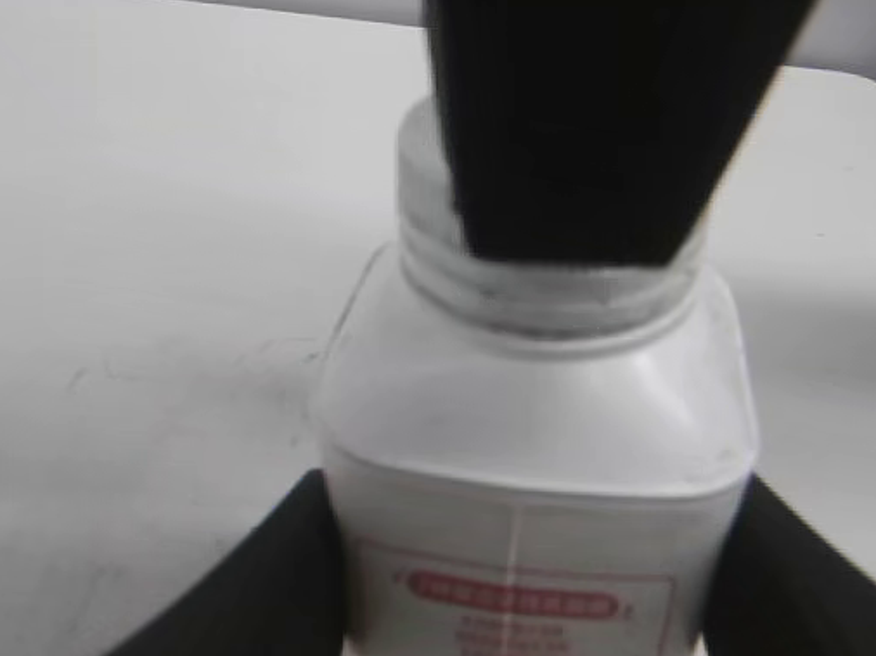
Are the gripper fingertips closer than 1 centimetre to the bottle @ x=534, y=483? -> no
